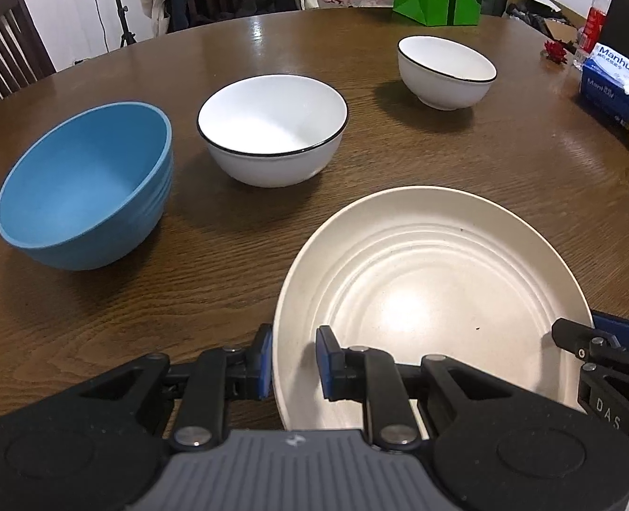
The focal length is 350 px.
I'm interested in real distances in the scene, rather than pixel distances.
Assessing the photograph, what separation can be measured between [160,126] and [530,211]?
0.33 meters

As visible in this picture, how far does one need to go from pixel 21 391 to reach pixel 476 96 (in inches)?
19.99

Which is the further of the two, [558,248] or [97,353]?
[558,248]

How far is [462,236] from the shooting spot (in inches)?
8.46

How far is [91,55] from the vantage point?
1.30 metres

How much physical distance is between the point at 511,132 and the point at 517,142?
0.02 metres

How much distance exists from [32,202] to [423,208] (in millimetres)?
305

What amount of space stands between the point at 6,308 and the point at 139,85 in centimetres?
34.7

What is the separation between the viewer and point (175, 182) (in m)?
0.30

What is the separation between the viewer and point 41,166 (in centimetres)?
23.1

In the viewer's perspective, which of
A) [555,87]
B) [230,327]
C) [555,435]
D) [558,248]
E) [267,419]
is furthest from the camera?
[555,87]

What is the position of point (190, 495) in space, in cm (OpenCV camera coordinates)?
(-1.8, 3.7, 4.2)

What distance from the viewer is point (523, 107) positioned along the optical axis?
40.0cm

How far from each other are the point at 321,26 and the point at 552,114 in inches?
16.13

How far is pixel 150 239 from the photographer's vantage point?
262mm

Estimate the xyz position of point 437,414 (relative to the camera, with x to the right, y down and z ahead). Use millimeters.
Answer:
(31, 39, 78)

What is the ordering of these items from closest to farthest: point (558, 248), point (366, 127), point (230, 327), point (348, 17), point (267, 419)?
point (267, 419) < point (230, 327) < point (558, 248) < point (366, 127) < point (348, 17)

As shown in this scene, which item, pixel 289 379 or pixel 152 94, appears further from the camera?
pixel 152 94

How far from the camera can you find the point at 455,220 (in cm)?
21.4

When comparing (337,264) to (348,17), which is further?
(348,17)

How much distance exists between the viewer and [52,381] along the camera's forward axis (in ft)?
0.62

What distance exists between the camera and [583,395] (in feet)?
0.41

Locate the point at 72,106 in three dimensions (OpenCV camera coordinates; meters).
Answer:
(-0.352, -0.218, 0.392)
